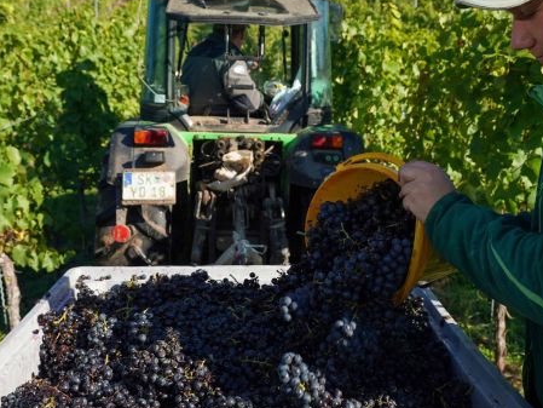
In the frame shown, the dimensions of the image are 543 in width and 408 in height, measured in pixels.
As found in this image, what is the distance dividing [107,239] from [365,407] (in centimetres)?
301

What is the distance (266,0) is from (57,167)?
279cm

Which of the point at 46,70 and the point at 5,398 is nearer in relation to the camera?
the point at 5,398

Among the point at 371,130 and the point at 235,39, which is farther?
the point at 371,130

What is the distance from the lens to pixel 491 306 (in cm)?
555

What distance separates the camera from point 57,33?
1218cm

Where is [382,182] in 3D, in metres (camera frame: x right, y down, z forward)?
(0.31, -0.06, 2.03)

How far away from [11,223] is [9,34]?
14.1 feet

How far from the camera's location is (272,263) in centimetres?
454

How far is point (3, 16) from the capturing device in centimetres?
791

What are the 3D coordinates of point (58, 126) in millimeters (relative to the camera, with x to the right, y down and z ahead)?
(-1912, -698, 6945)

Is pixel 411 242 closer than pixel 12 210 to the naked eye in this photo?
Yes

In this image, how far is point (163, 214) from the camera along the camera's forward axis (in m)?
4.47

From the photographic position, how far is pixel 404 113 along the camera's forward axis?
25.4 feet

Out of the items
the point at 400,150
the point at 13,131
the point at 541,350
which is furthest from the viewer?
the point at 400,150

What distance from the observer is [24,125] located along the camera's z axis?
6541mm

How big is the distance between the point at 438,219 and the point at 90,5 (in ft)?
109

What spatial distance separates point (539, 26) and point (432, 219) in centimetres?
46

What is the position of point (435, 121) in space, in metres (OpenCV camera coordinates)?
(1.33, -0.67, 5.92)

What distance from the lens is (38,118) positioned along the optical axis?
21.2ft

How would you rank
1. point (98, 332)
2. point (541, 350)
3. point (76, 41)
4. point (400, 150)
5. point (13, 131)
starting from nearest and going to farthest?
point (541, 350), point (98, 332), point (13, 131), point (400, 150), point (76, 41)

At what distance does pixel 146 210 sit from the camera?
442cm

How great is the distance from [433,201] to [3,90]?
509 cm
